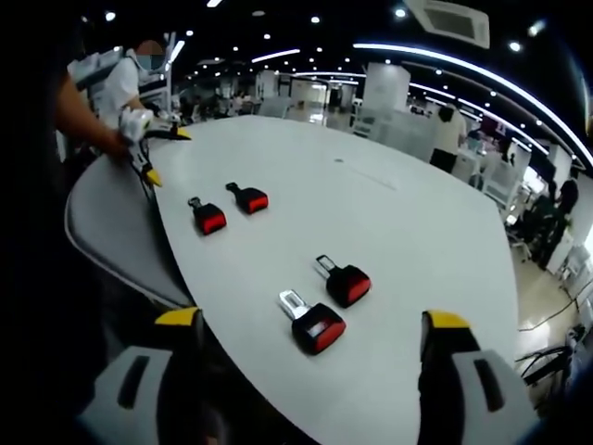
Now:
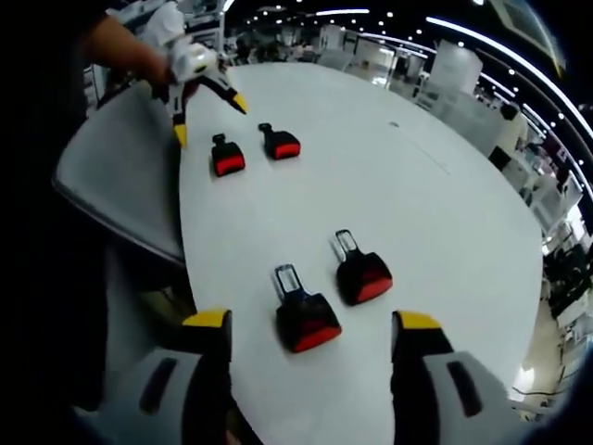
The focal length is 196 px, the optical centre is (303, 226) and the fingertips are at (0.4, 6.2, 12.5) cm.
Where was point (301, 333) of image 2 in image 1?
[315, 338]
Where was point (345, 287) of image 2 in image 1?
[335, 295]
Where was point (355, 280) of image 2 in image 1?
[342, 289]
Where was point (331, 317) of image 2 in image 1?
[335, 319]
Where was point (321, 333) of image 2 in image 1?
[331, 333]
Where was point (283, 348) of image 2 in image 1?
[304, 353]
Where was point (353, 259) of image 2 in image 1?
[335, 274]
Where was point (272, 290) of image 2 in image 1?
[280, 311]
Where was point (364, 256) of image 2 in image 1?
[342, 270]
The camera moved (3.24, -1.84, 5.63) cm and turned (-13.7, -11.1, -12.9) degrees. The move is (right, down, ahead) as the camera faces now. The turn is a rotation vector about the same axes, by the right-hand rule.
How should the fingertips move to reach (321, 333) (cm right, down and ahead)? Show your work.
Match in image 1: (331, 333)
Lens distortion: large, but it has little effect on this depth
Without the rotation = (331, 333) rotated by (13.7, 11.1, 12.9) degrees = (348, 288)
Parallax in y = 288 − 333 = -45 px
Pixels from centre = 288 − 226 = 62 px
Depth = (focal length × move down − pixels from centre × move ahead) ÷ parallax = (196 × (-1.84) − 62 × 5.63) ÷ (-45) = (-360.64 − 349.06) ÷ (-45) = -709.7 ÷ (-45) = 15.8 cm
Right of the camera ≈ 1.7 cm
Down from the camera ≈ 9.7 cm
From the fingertips = (right, down, depth) − fingertips = (1.7, 9.7, 15.8) − (0.4, 6.2, 12.5) = (1.3, 3.5, 3.3) cm
Between the fingers? no
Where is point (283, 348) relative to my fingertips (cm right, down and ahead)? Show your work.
Match in image 1: (304, 353)
Lens distortion: large, but it has little effect on this depth
Without the rotation = (304, 353) rotated by (13.7, 11.1, 12.9) degrees = (319, 297)
Parallax in y = 297 − 348 = -51 px
Pixels from centre = 297 − 226 = 71 px
Depth = (focal length × move down − pixels from centre × move ahead) ÷ parallax = (196 × (-1.84) − 71 × 5.63) ÷ (-51) = (-360.64 − 399.73) ÷ (-51) = -760.37 ÷ (-51) = 14.9 cm
Right of the camera ≈ -1.8 cm
Down from the camera ≈ 10.8 cm
From the fingertips = (right, down, depth) − fingertips = (-1.8, 10.8, 14.9) − (0.4, 6.2, 12.5) = (-2.2, 4.6, 2.4) cm
Between the fingers? no
